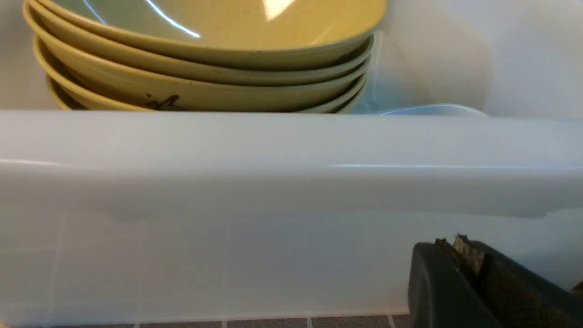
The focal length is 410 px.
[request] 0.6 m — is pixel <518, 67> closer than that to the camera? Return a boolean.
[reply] True
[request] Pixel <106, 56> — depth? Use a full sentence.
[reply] The depth of pixel <106, 56> is 0.186 m.
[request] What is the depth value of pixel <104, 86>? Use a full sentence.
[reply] Pixel <104, 86> lies at roughly 0.199 m from the camera.
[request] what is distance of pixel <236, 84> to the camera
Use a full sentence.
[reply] The distance between the lens and pixel <236, 84> is 0.189 m.
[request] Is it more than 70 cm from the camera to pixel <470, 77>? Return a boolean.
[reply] False
